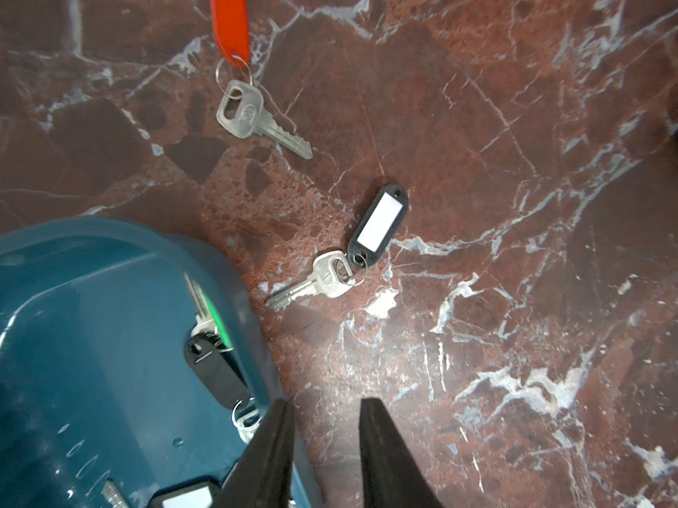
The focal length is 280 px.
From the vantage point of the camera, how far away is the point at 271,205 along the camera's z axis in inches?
6.22

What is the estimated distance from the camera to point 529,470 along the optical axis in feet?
0.67

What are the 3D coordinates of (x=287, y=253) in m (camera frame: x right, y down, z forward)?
(-0.030, 0.000, 0.163)

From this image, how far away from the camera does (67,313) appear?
150 mm

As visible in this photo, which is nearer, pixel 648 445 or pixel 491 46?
pixel 491 46

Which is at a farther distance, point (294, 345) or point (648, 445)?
point (648, 445)

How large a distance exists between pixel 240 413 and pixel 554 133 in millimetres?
240

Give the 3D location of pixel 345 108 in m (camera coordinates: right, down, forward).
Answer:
(0.003, -0.074, 0.155)

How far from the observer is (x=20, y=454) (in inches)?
5.79

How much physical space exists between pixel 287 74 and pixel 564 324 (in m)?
0.22

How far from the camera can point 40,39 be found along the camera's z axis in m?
0.13

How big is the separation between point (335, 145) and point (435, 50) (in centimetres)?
7.2

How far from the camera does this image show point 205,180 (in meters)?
0.15

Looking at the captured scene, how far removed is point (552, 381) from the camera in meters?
0.20

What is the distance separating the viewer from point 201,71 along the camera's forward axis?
0.472 ft

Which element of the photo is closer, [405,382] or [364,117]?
[364,117]

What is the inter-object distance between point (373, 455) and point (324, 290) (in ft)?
0.33

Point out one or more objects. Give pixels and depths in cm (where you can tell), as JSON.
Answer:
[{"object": "red-tagged key", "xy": [249, 116], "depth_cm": 14.8}, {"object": "worktop", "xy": [493, 175], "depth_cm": 17.1}, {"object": "black-tagged key", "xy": [332, 275], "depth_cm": 16.6}, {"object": "box", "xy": [96, 237]}]
